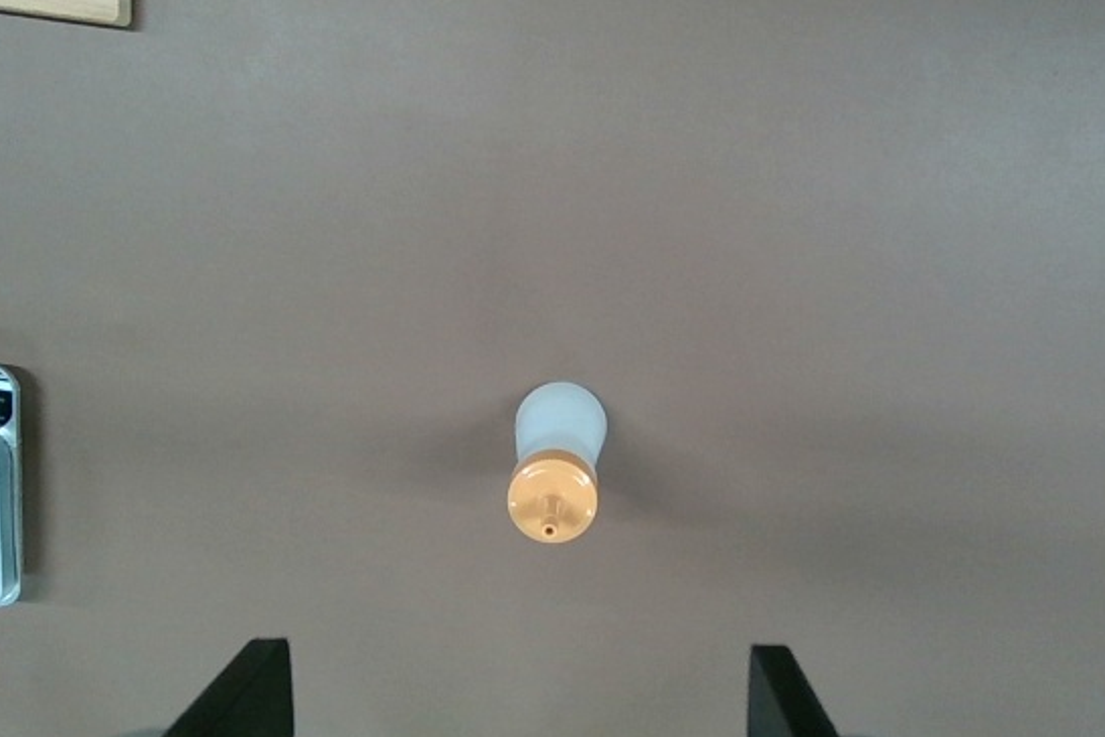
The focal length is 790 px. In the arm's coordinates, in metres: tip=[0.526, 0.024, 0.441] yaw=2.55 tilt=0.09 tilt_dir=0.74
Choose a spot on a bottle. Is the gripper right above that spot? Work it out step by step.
Bottle: at (555, 458)
Going straight down, the gripper lands at: (570, 337)
Offset right in the picture ~ -0.006 m
Offset up in the picture ~ -0.049 m
Picture right, in the arm's axes = (cos(yaw), sin(yaw)) = (cos(2.55), sin(2.55)) = (-0.830, 0.558)
Picture up, in the arm's axes = (-sin(yaw), cos(yaw)) = (-0.558, -0.830)
Move = offset right * picture right + offset up * picture up = -0.006 * (-0.830, 0.558) + (-0.049) * (-0.558, -0.830) = (0.032, 0.037) m
New position = tip + move = (0.526, 0.024) + (0.032, 0.037) = (0.558, 0.061) m
Length of the move = sqrt(0.032**2 + 0.037**2) = 0.049 m
Lined up (within 0.02 m)? 0.049 >= 0.02, so no
